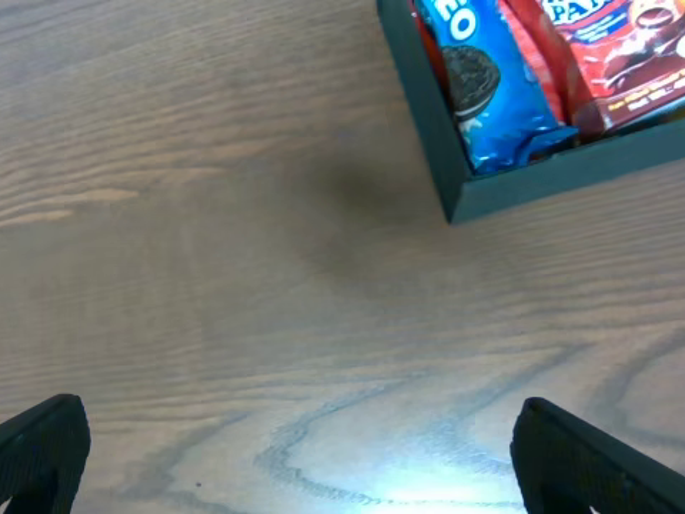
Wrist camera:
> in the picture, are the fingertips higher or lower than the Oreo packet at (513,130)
lower
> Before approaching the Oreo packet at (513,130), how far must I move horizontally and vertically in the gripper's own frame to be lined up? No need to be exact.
0.11 m right, 0.03 m up
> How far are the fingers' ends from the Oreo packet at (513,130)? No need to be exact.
0.20 m
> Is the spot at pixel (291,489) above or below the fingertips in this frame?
below
